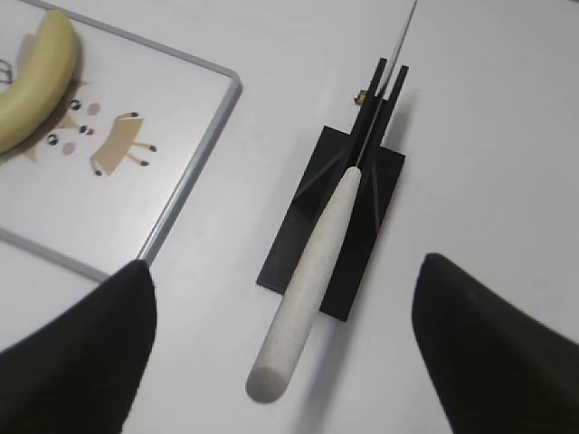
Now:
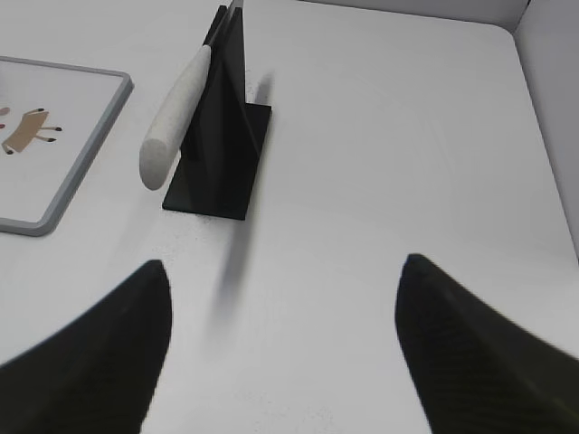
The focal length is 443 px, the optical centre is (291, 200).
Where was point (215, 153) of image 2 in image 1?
hidden
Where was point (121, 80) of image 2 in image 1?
[230, 82]
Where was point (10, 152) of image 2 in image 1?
[98, 173]
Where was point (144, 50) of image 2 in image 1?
[259, 31]
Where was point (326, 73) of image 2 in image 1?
[486, 107]
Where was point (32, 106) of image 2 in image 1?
[124, 107]
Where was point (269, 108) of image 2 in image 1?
[402, 157]
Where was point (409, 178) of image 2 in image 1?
[561, 301]
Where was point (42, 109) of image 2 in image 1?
[135, 114]
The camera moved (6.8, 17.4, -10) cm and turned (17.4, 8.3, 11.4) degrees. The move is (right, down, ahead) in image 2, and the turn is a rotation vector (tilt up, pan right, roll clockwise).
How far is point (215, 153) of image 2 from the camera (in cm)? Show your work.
In image 1: hidden, so can't triangulate
Depth by eye: about 38.6 cm
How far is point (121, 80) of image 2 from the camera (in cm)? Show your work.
In image 1: (230, 82)
Lens distortion: small
Corrected for the turn = (230, 82) rotated by (-17.4, -8.3, -11.4) degrees = (156, 238)
Parallax in y = 238 - 80 = 158 px
Pixels from centre = 238 - 200 = 38 px
Depth = (focal length * move down - pixels from centre * move ahead) / parallax = (443 * 17.4 - 38 * (-10)) / 158 = (7708.2 - (-380)) / 158 = 8088.2 / 158 = 51.2 cm
